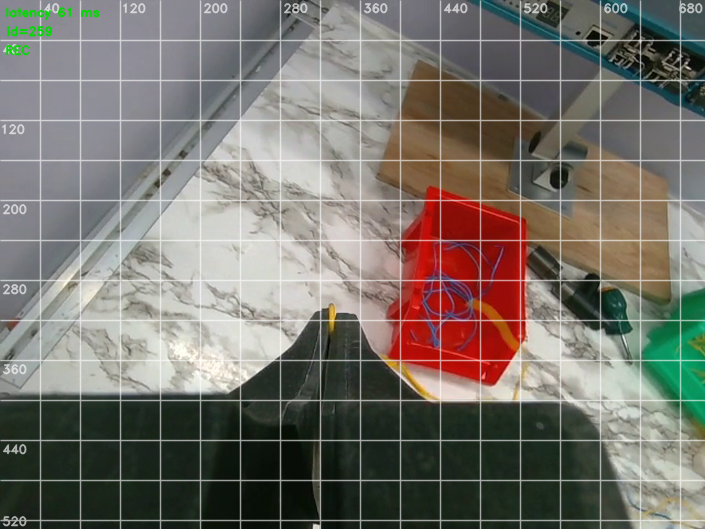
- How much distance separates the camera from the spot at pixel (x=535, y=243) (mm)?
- About 555 millimeters
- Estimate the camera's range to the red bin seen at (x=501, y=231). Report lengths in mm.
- About 487 millimeters
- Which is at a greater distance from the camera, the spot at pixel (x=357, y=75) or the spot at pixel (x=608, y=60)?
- The spot at pixel (x=357, y=75)
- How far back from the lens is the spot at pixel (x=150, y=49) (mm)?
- About 401 millimeters
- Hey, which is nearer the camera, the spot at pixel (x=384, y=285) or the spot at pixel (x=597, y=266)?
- The spot at pixel (x=384, y=285)
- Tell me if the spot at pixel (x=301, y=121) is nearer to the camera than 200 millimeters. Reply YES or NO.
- NO
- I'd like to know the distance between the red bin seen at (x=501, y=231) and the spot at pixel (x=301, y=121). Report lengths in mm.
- About 279 millimeters
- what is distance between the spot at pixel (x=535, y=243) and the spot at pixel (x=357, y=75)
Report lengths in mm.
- About 332 millimeters
